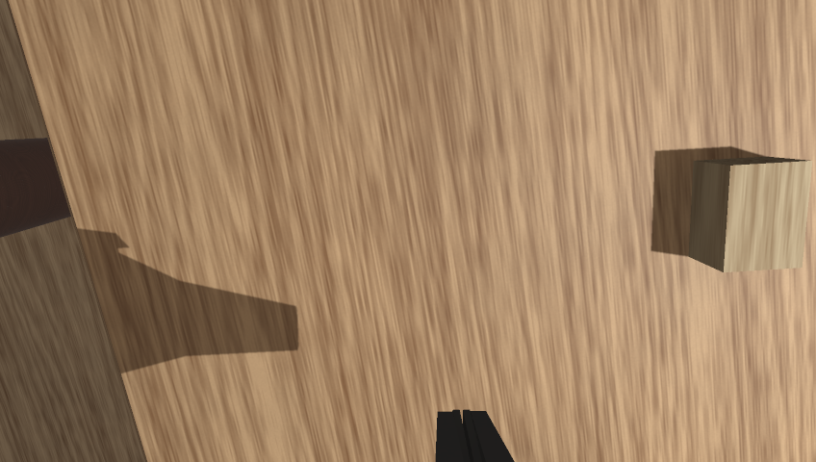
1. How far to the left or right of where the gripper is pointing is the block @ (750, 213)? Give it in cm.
Right: 9.4 cm
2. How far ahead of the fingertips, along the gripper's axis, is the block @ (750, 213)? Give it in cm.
4.4 cm
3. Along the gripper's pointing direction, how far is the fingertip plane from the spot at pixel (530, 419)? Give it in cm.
6.5 cm
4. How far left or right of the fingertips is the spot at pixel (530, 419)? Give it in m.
Right: 0.034 m
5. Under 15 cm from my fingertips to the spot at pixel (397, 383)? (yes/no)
Yes
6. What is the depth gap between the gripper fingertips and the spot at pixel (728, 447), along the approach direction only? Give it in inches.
2.6 in
